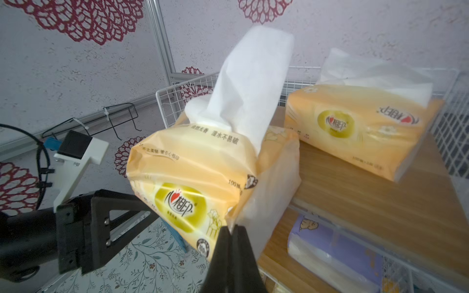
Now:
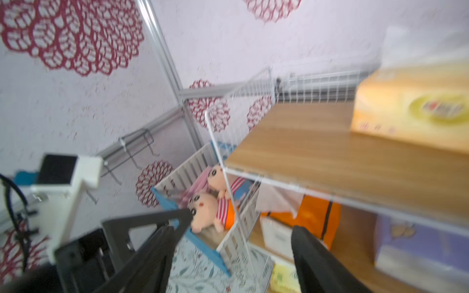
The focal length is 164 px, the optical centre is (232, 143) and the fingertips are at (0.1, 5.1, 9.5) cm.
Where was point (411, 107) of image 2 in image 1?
[319, 118]
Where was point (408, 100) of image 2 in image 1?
[317, 112]
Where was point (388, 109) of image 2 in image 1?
[305, 117]
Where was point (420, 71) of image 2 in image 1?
[335, 90]
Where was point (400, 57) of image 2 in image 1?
[335, 76]
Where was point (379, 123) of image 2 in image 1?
[300, 128]
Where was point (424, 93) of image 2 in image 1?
[327, 108]
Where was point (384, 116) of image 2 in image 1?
[303, 123]
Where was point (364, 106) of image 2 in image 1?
[291, 112]
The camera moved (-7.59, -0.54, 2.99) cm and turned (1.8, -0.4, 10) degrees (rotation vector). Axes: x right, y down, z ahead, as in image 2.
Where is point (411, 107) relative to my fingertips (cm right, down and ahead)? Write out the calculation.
Same point in image 1: (319, 118)
Lens distortion: small
Without the rotation = (319, 118) rotated by (-1.8, 0.4, -10) degrees = (315, 108)
Shift in x = 315 - 411 = -96 px
Pixels from centre = 315 - 232 = 83 px
Depth = (focal length * move right - pixels from centre * move ahead) / shift = (164 * (-7.59) - 83 * 2.99) / (-96) = (-1244.76 - 248.17) / (-96) = -1492.93 / (-96) = 15.6 cm
Right of the camera ≈ 17.1 cm
Down from the camera ≈ -3.2 cm
Offset = (right, down, depth) - fingertips = (17.1, -3.2, 15.6) - (0.1, 5.1, 9.5) = (17.0, -8.3, 6.1) cm
Would closing now pinch that exact spot? no
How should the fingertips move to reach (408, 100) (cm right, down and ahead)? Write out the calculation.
Same point in image 1: (317, 112)
Lens distortion: small
Without the rotation = (317, 112) rotated by (-1.8, 0.4, -10) degrees = (312, 103)
Shift in x = 312 - 408 = -96 px
Pixels from centre = 312 - 232 = 80 px
Depth = (focal length * move right - pixels from centre * move ahead) / shift = (164 * (-7.59) - 80 * 2.99) / (-96) = (-1244.76 - 239.2) / (-96) = -1483.96 / (-96) = 15.5 cm
Right of the camera ≈ 16.6 cm
Down from the camera ≈ -3.7 cm
Offset = (right, down, depth) - fingertips = (16.6, -3.7, 15.5) - (0.1, 5.1, 9.5) = (16.5, -8.8, 6.0) cm
Would closing now pinch that exact spot? no
